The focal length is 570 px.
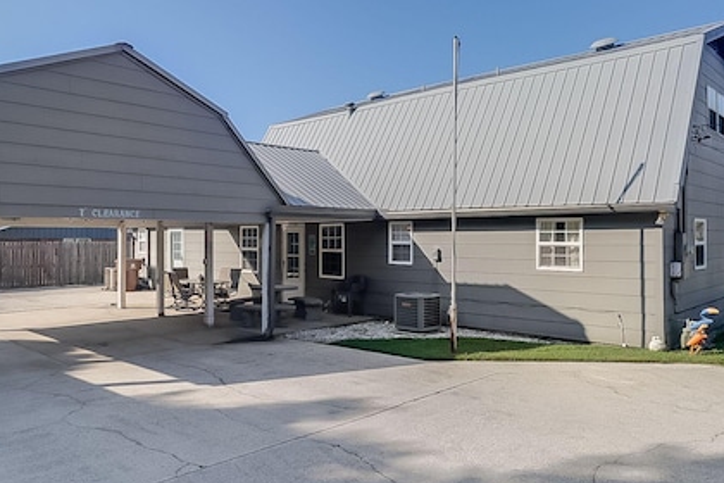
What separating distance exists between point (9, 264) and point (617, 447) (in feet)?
75.3

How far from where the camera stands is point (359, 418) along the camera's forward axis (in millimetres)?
6473

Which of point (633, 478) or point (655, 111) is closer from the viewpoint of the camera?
point (633, 478)

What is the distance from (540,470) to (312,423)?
2350 mm

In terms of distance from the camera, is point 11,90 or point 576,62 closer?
point 11,90

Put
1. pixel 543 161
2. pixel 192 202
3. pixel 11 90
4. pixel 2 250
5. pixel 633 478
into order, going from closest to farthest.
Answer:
1. pixel 633 478
2. pixel 11 90
3. pixel 192 202
4. pixel 543 161
5. pixel 2 250

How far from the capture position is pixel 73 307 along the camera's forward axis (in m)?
16.3

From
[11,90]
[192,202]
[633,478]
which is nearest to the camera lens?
[633,478]

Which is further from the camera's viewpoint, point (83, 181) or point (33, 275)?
point (33, 275)

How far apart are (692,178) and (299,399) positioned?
9.20 meters

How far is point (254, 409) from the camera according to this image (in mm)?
6732

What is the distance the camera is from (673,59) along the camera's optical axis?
1177 cm

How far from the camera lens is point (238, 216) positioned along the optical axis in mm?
10729

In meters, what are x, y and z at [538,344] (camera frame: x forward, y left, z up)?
(11.24, -3.30, -1.92)

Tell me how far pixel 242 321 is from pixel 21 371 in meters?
5.40

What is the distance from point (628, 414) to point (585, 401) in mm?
615

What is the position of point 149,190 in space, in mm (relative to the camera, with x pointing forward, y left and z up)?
(9206, 3544, 846)

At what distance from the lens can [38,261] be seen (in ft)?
74.2

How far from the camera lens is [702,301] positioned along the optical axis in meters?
12.5

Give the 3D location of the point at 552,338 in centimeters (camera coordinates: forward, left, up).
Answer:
(1173, -372, -190)

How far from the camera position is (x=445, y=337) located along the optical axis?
39.1 feet

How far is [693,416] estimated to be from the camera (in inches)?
268

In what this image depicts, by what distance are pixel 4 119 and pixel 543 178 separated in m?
9.66
